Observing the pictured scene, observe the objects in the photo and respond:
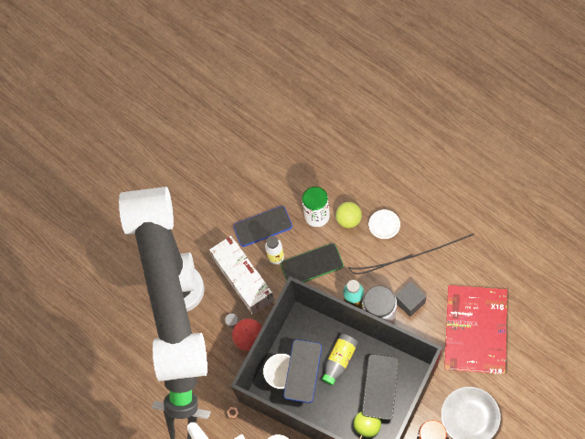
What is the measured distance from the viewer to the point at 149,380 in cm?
257.5

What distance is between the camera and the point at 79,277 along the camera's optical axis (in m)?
2.69

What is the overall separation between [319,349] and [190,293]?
375 mm

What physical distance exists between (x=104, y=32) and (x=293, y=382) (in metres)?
1.20

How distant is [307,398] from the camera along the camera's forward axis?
2.44 meters

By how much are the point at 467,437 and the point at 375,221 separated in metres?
0.60

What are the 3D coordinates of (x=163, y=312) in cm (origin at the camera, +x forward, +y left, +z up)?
(221.8, 27.9, -20.0)

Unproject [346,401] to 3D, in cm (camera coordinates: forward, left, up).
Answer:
(251.9, -13.3, -44.5)

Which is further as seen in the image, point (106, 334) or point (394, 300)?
point (106, 334)

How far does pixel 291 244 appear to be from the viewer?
268.7cm

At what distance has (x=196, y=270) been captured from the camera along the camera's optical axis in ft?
8.79

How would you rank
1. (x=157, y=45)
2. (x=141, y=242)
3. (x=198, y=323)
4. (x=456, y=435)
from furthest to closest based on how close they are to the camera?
(x=157, y=45)
(x=198, y=323)
(x=456, y=435)
(x=141, y=242)

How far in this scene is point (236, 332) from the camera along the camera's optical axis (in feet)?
8.33

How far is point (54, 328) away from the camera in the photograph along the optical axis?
8.676ft

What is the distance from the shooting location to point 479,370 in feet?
8.27

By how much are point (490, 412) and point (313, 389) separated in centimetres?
43.2

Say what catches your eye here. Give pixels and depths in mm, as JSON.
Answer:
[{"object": "block", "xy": [410, 299], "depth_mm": 2551}, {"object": "can", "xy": [315, 206], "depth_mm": 2591}]

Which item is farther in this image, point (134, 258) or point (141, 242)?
point (134, 258)
